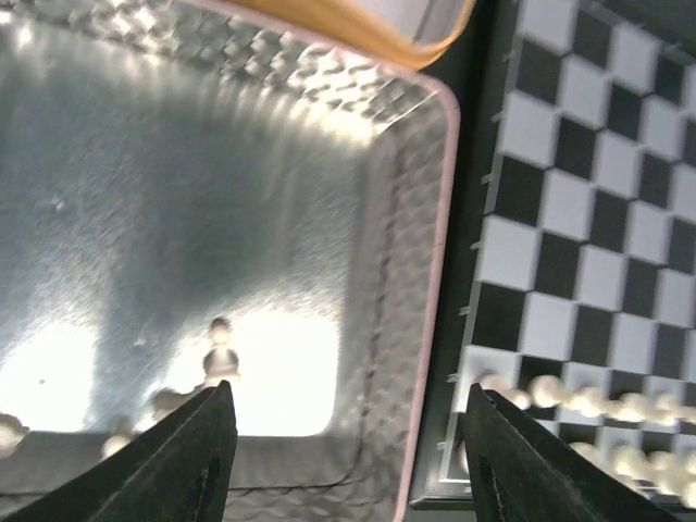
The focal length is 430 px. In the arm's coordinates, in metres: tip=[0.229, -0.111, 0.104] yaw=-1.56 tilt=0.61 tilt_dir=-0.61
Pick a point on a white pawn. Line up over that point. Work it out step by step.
White pawn: pixel (220, 352)
Where the gripper would land: (270, 348)
Gap right in the image: about -0.021 m
Gap up in the image: about -0.001 m
Image right, in the arm's axes = (cos(yaw), sin(yaw)) = (cos(-1.56), sin(-1.56)) = (0.011, -1.000)
Image up, in the arm's axes = (-sin(yaw), cos(yaw)) = (1.000, 0.011)
Move = gap right * image right + gap up * image up = -0.021 * (0.011, -1.000) + (-0.001) * (1.000, 0.011) = (-0.001, 0.021) m
New position = tip + move = (0.229, -0.111) + (-0.001, 0.021) = (0.228, -0.090) m
Distance to move = sqrt((-0.001)^2 + 0.021^2) = 0.021 m
Lined up before moving (within 0.02 m)? 0.021 >= 0.02, so no
